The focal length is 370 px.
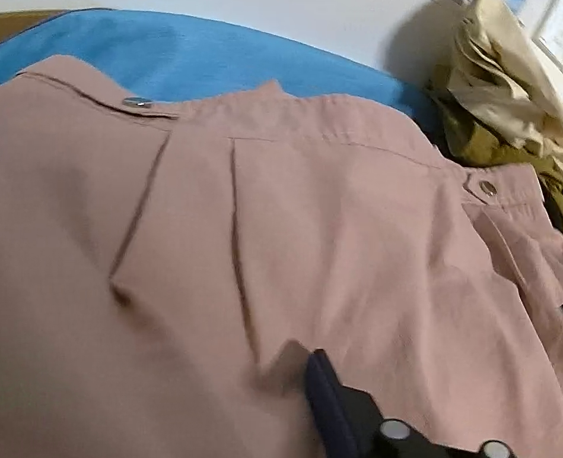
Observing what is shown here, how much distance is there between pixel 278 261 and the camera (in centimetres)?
11.9

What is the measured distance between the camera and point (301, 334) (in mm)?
108

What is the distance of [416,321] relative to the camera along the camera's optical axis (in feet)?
0.405

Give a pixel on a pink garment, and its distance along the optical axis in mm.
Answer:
(282,229), 128 mm

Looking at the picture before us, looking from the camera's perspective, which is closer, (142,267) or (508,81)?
(142,267)

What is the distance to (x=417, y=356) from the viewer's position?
0.114 meters

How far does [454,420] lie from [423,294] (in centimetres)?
4.9

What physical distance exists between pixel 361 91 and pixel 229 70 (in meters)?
0.123

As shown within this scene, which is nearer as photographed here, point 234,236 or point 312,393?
point 312,393

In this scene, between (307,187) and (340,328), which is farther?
(307,187)

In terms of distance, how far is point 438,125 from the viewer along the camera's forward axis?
0.343 m

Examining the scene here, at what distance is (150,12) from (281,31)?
0.347 ft

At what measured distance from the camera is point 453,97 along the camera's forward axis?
302mm

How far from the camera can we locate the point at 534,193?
246 mm

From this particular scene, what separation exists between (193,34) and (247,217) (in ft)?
0.622

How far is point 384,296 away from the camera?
0.418 feet

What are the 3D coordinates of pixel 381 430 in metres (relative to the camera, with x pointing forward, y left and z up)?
(0.073, -0.025, -0.045)

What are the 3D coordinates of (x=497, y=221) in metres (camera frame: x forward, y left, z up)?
(0.212, -0.144, 0.009)
